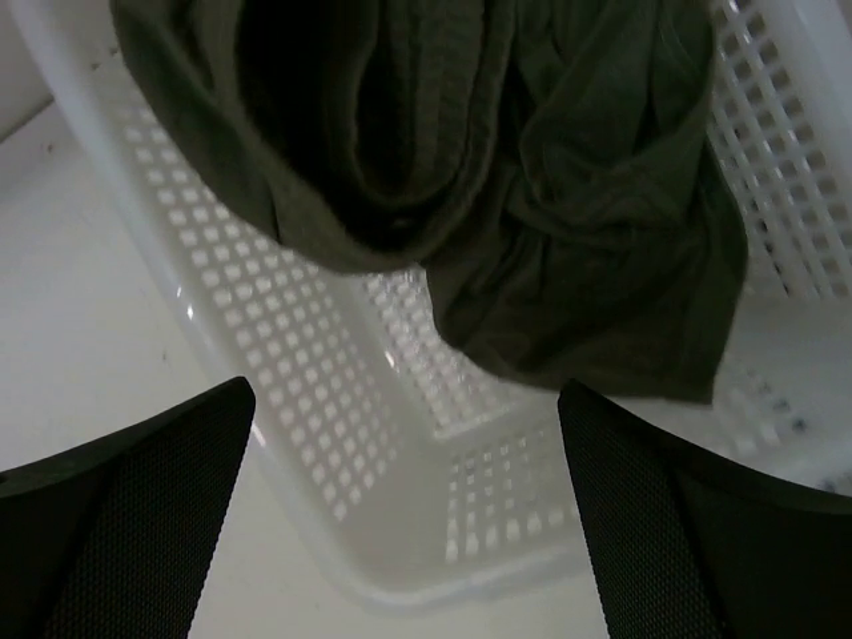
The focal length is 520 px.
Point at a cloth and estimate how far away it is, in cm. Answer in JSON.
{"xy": [510, 147], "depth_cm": 23.0}
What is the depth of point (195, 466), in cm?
11.1
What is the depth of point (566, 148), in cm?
22.1
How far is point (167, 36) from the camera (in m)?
0.217
